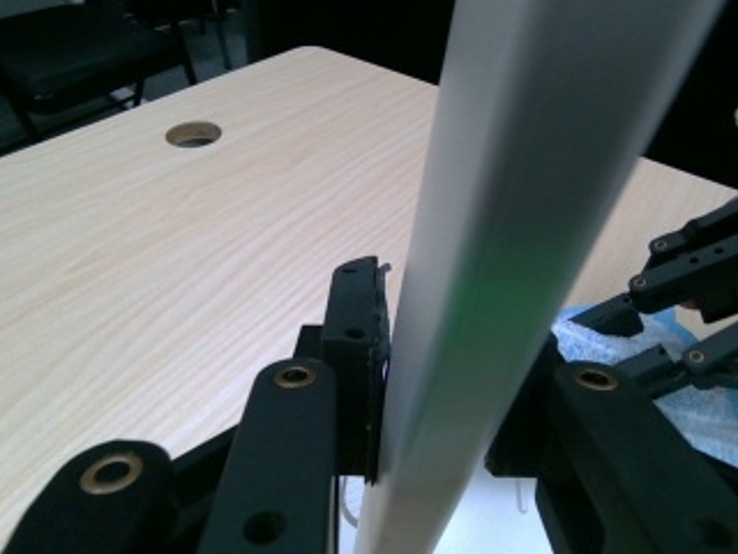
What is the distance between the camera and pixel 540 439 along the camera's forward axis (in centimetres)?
8.2

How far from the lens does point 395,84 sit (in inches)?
22.00

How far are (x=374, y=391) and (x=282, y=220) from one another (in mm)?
300

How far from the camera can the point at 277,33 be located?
1550mm

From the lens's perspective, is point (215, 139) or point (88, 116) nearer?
point (215, 139)

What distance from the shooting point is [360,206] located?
0.39m

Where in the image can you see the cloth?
(681, 400)

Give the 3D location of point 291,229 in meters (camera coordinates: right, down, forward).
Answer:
(-0.056, -0.034, 0.363)

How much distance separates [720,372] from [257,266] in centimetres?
25.7

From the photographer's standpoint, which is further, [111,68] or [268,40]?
[268,40]

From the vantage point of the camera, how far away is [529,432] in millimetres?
82

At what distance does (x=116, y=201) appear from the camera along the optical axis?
0.38 metres

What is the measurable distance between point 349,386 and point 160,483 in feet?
0.11

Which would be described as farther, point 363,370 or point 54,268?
point 54,268

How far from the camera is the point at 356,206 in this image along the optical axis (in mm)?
388

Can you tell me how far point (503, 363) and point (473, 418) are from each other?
1.2cm

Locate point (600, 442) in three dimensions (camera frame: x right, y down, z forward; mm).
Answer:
(28, 20, 61)

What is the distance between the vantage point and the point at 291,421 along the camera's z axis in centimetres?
6.5
